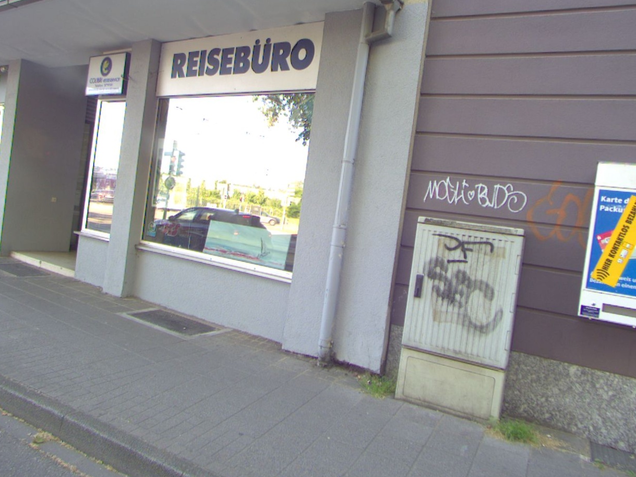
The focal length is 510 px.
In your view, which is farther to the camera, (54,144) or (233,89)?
(54,144)

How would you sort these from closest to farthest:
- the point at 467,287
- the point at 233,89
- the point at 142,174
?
the point at 467,287
the point at 233,89
the point at 142,174

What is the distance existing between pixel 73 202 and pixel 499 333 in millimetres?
7989

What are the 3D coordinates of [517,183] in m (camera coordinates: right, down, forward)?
(1.53, -0.41, 4.04)

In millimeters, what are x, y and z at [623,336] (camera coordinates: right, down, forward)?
(2122, 657, 3729)

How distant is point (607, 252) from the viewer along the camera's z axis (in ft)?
11.7

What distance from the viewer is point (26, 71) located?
26.8 feet

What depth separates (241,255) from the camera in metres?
5.71

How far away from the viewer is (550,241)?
3.95 meters

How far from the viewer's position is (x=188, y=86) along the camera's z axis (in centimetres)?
603

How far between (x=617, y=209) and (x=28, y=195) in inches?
334

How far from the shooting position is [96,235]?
7017 millimetres

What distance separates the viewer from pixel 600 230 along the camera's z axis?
3569mm

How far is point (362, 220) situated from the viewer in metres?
4.55

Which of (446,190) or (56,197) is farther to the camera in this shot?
(56,197)

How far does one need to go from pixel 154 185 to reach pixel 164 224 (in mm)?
642

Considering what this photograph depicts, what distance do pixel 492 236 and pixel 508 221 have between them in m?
0.38

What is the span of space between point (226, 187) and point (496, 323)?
7417mm

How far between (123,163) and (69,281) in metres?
1.93

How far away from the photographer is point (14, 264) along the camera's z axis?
7905mm

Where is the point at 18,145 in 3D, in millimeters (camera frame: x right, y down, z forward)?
(-4961, -1481, 8216)

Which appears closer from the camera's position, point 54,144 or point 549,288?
point 549,288

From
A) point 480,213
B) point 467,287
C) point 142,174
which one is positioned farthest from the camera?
point 142,174
